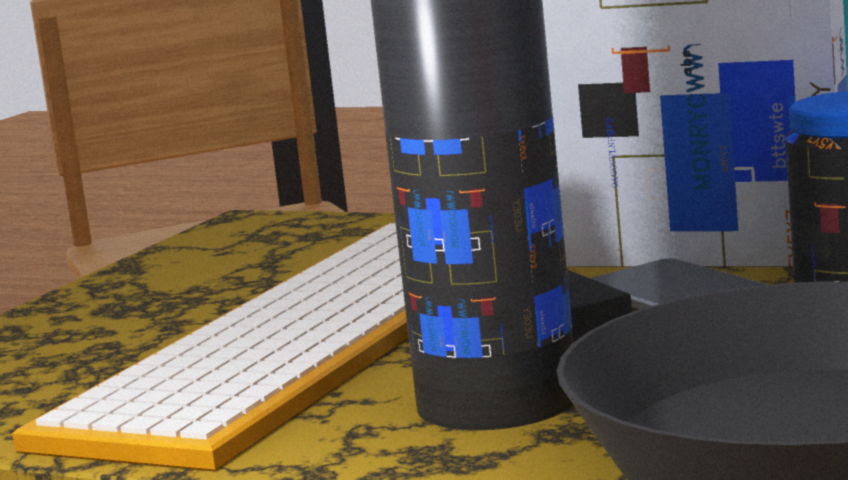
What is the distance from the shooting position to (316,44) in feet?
12.740

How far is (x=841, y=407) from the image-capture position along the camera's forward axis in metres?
0.907

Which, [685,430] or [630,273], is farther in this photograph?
[630,273]

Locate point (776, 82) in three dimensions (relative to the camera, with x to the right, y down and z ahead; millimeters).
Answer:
(223, -100, 1144)

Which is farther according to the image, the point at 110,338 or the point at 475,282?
the point at 110,338

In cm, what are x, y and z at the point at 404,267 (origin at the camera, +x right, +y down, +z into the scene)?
(-1.0, 1.4, 94.8)

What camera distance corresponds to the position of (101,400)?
1.007 m

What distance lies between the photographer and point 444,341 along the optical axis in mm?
935

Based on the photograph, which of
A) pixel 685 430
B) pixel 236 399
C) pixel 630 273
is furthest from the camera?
pixel 630 273

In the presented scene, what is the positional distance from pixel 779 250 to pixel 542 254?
29.7 cm

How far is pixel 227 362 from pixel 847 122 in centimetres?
38.8

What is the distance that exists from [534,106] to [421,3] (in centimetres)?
7.9

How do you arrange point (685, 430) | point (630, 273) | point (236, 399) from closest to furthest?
point (685, 430) → point (236, 399) → point (630, 273)

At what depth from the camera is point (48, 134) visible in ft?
21.868

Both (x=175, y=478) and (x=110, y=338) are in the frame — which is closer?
(x=175, y=478)

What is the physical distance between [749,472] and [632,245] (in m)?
0.444

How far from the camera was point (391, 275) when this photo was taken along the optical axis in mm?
1193

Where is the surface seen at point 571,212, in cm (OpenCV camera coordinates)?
(9.9, -1.9, 121.8)

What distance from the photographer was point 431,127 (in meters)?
0.905

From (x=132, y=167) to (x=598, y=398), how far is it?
5.081 meters

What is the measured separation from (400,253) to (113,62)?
6.359 feet

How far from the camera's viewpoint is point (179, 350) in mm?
1078

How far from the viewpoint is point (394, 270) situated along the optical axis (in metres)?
1.204
